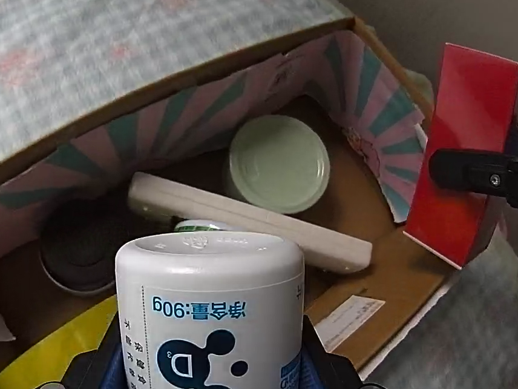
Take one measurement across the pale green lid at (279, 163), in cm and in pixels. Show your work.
Physical size: about 6.9 cm
Edge pixels: (229, 153), (329, 173)
Size in the image = sqrt((329 - 229)^2 + (173 - 153)^2) = 102 px
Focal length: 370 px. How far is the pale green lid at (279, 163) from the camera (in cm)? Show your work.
Distance = focal length * physical size / size in the image = 370 * 6.9 / 102 = 25.0 cm
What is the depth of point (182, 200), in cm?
20.9
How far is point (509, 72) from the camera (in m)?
0.113
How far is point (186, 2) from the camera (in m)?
0.313
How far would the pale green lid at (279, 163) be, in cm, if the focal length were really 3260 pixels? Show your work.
Distance = focal length * physical size / size in the image = 3260 * 6.9 / 102 = 220.5 cm
